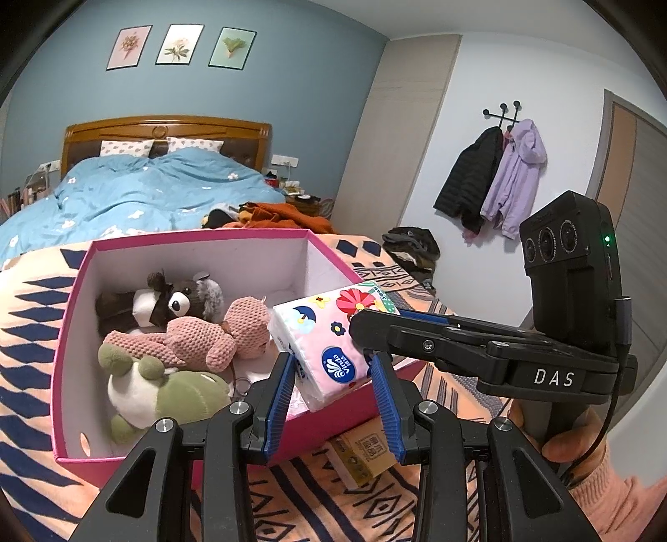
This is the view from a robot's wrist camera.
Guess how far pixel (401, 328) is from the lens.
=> Around 0.4 ft.
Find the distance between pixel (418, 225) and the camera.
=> 5.7 ft.
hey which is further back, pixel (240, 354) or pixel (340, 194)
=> Probably pixel (340, 194).
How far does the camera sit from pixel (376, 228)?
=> Roughly 6.9 ft.
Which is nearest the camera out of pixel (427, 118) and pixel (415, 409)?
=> Pixel (415, 409) is nearer the lens.
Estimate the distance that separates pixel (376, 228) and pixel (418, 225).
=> They're about 1.4 ft apart.
